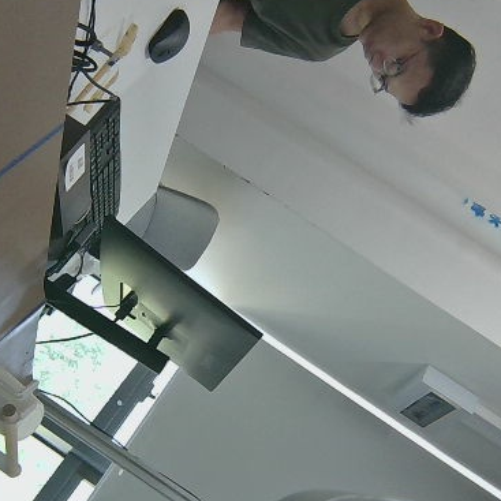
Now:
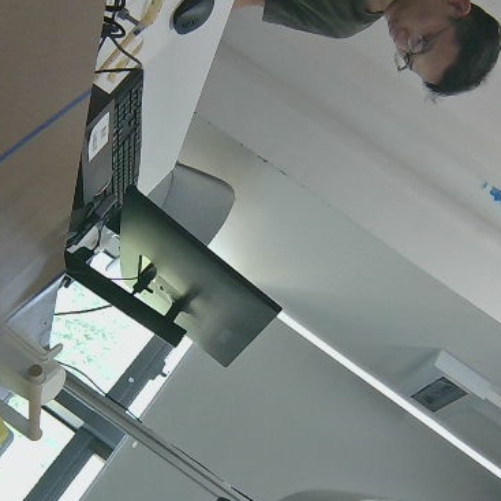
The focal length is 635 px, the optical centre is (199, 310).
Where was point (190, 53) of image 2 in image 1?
[167, 82]
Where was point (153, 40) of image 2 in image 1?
[129, 70]
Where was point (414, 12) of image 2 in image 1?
[388, 36]
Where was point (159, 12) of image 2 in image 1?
[133, 43]
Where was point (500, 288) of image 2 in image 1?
[484, 303]
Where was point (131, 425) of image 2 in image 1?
[117, 453]
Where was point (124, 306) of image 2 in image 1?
[107, 334]
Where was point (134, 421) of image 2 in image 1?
[120, 449]
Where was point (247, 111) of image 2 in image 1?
[228, 133]
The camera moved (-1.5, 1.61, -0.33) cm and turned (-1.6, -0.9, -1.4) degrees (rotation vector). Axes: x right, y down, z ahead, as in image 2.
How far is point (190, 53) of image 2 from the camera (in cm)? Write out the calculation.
In image 1: (167, 82)
Lens distortion: small
Corrected for the turn = (167, 82) rotated by (1.6, 0.9, 1.4) degrees = (183, 61)
Shift in y = 61 - 53 = 8 px, too small to triangulate
Depth ≈ 130.6 cm
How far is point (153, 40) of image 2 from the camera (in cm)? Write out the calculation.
In image 1: (129, 70)
Lens distortion: small
Corrected for the turn = (129, 70) rotated by (1.6, 0.9, 1.4) degrees = (145, 48)
Shift in x = 145 - 153 = -8 px, too small to triangulate
Depth ≈ 110.4 cm
